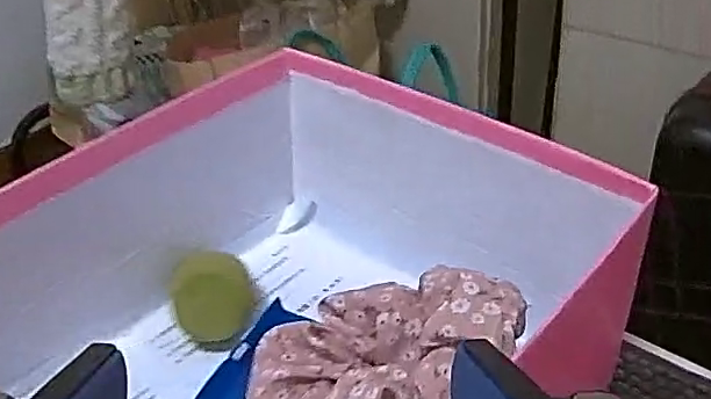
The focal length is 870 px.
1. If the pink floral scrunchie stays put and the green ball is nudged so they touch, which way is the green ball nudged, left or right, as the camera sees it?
right
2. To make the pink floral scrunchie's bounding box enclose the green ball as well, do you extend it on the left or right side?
left
